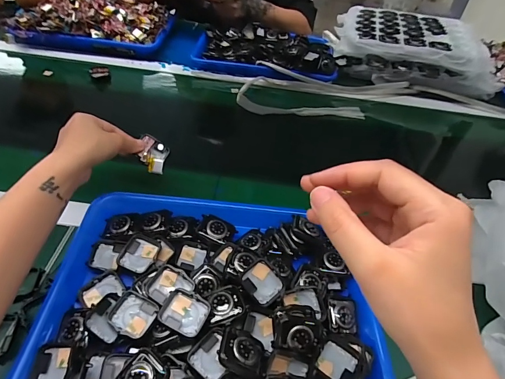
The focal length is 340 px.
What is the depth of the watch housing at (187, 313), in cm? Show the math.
Opposite edges: (164, 302), (203, 324)
True size ~ 4.2 cm
Size in the image = sqrt((203 - 164)**2 + (324 - 302)**2) = 45 px
Depth = focal length * true size / size in the image = 340 * 4.2 / 45 = 31.7 cm
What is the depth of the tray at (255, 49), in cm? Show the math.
Opposite edges: (192, 53), (335, 62)
True size ~ 33.3 cm
Size in the image = sqrt((335 - 192)**2 + (62 - 53)**2) = 143 px
Depth = focal length * true size / size in the image = 340 * 33.3 / 143 = 79.2 cm
